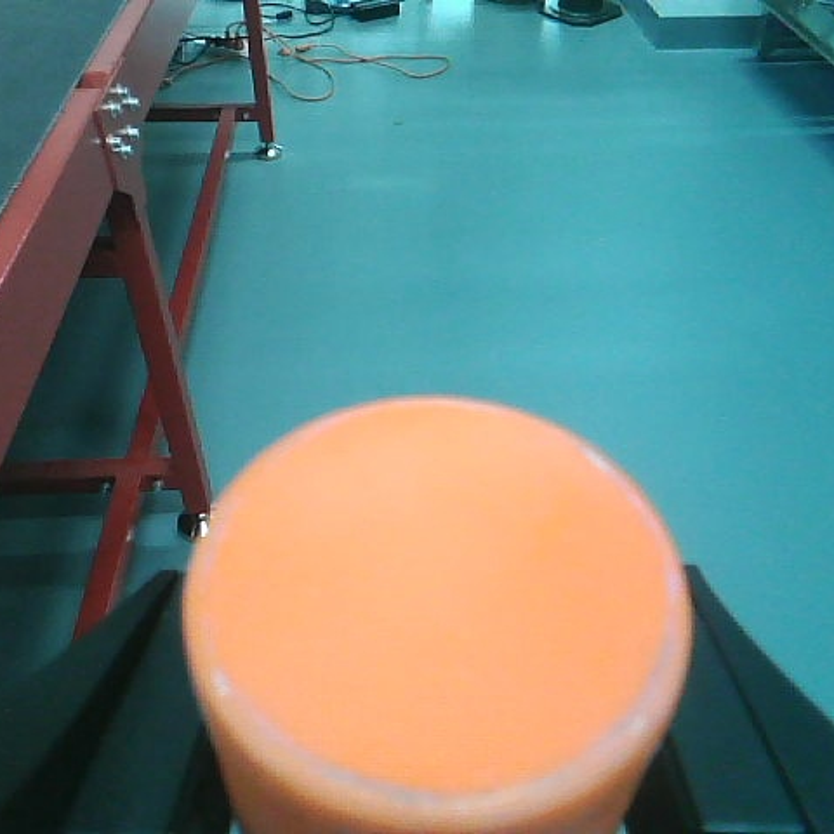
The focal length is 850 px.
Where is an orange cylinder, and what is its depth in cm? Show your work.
Position in the image: (436, 581)
Opposite edges: (183, 615), (692, 615)
Apparent size = 692 - 183 = 509 px
True size ≈ 5.0 cm
Distance = focal length * true size / apparent size = 850 * 5.0 / 509 = 8.3 cm
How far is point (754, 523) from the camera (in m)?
1.452
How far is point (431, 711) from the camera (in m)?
0.077
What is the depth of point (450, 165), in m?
2.345
